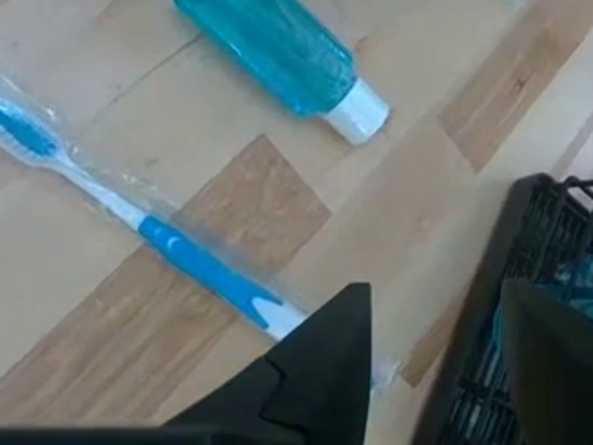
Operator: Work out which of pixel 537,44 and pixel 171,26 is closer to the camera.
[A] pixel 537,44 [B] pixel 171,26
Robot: [B] pixel 171,26
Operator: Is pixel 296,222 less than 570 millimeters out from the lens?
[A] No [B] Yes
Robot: [B] Yes
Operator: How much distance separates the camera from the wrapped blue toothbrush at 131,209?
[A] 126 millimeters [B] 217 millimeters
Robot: [B] 217 millimeters
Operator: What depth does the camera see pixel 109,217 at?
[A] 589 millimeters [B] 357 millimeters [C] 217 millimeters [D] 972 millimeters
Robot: [C] 217 millimeters
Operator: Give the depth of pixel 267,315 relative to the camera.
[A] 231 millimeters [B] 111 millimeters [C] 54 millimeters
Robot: [A] 231 millimeters
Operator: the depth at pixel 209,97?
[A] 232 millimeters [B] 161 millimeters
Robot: [A] 232 millimeters
